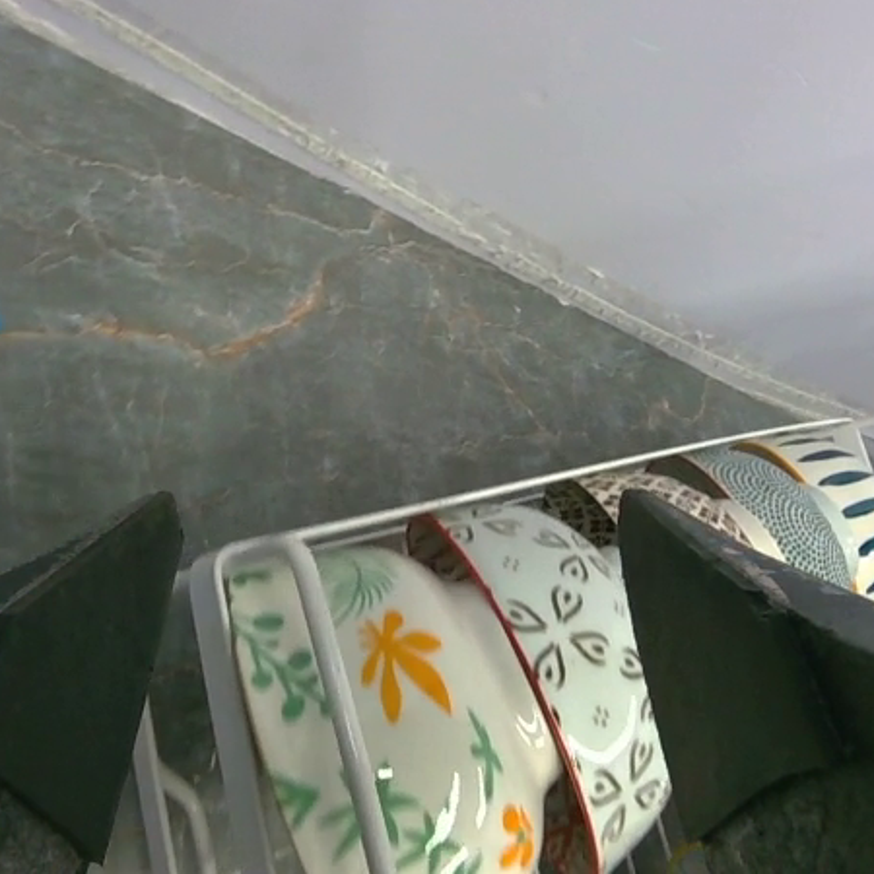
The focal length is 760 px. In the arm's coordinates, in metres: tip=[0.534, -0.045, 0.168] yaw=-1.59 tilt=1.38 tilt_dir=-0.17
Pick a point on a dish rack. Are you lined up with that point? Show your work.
Dish rack: at (202, 583)
Spot straight below the gripper: (279, 553)
Offset right in the image: about -0.017 m
Offset up in the image: about -0.009 m
Image right, in the arm's axes = (cos(yaw), sin(yaw)) = (cos(-1.59), sin(-1.59)) = (-0.019, -1.000)
Image up, in the arm's axes = (-sin(yaw), cos(yaw)) = (1.000, -0.019)
Move = offset right * image right + offset up * image up = -0.017 * (-0.019, -1.000) + (-0.009) * (1.000, -0.019) = (-0.009, 0.017) m
Goal = tip + move = (0.534, -0.045) + (-0.009, 0.017) = (0.525, -0.028) m
Length of the move = sqrt((-0.009)^2 + 0.017^2) = 0.019 m
Lined up (within 0.02 m)? 0.019 < 0.02, so yes
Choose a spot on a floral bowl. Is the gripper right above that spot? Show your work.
Floral bowl: at (556, 593)
Spot straight below the gripper: (279, 553)
Offset right in the image: about 0.066 m
Offset up in the image: about -0.007 m
Image right, in the arm's axes = (cos(yaw), sin(yaw)) = (cos(-1.59), sin(-1.59)) = (-0.019, -1.000)
Image up, in the arm's axes = (-sin(yaw), cos(yaw)) = (1.000, -0.019)
Move = offset right * image right + offset up * image up = 0.066 * (-0.019, -1.000) + (-0.007) * (1.000, -0.019) = (-0.008, -0.066) m
Goal = tip + move = (0.534, -0.045) + (-0.008, -0.066) = (0.526, -0.111) m
Length of the move = sqrt((-0.008)^2 + (-0.066)^2) = 0.066 m
Lined up (within 0.02 m)? 0.066 >= 0.02, so no
